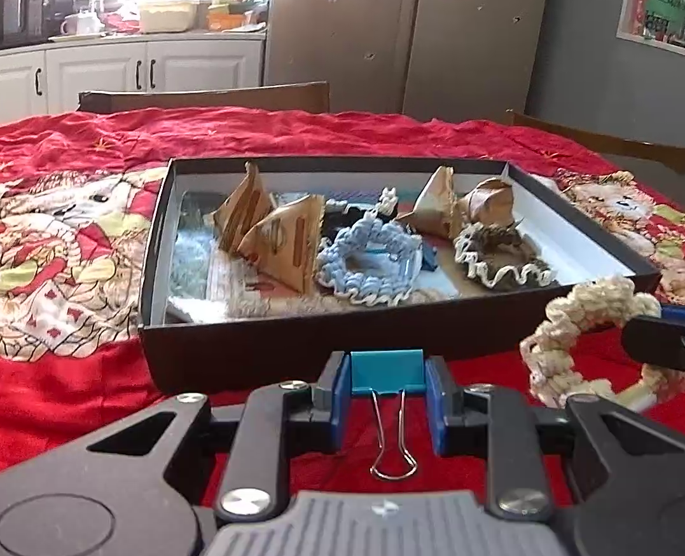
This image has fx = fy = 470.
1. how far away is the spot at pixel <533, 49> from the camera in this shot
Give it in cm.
approximately 141.6 cm
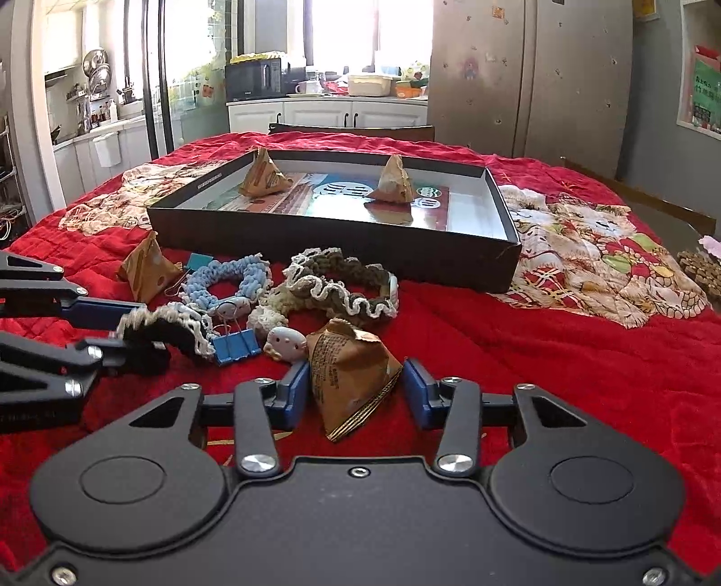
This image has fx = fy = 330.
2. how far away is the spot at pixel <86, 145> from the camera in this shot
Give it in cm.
approximately 231.4 cm
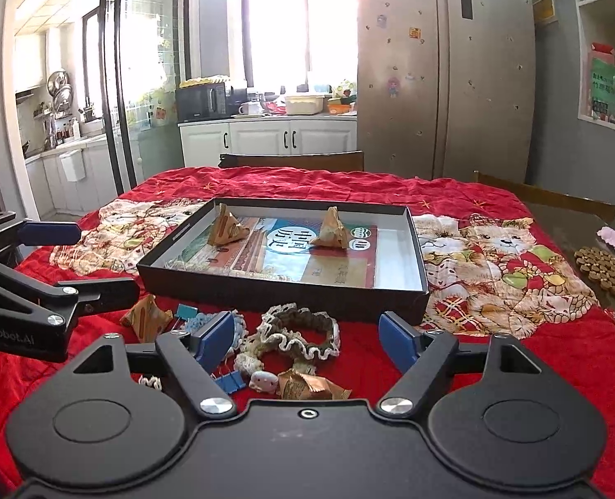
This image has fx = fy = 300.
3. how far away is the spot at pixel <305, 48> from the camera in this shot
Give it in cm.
approximately 197.6 cm
